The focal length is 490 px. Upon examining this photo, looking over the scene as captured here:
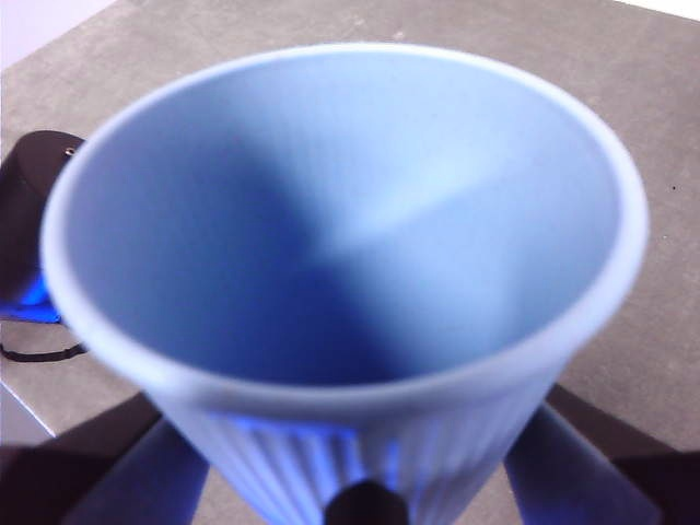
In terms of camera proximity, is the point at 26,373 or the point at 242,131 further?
the point at 26,373

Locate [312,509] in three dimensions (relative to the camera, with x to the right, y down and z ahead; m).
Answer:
(-0.007, 0.040, 0.079)

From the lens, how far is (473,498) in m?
0.05

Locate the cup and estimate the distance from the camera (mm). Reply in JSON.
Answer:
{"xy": [350, 275], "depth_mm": 131}

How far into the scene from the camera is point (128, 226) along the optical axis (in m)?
0.09

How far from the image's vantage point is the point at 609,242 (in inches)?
2.57

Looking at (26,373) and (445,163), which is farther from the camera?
(26,373)

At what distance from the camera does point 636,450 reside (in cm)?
7.2

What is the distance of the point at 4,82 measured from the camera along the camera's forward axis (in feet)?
2.15

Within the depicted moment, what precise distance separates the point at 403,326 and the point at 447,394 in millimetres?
83

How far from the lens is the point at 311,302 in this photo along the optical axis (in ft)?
0.44

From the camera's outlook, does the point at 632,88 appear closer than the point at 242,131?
No

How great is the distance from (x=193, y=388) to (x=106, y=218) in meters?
0.04

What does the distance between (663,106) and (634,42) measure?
120 millimetres

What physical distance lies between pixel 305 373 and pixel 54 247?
0.283 feet

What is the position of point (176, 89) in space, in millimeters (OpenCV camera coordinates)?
(-34, -32, 92)

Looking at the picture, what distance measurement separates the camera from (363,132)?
110mm

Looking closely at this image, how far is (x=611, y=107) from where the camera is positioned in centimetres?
54.3
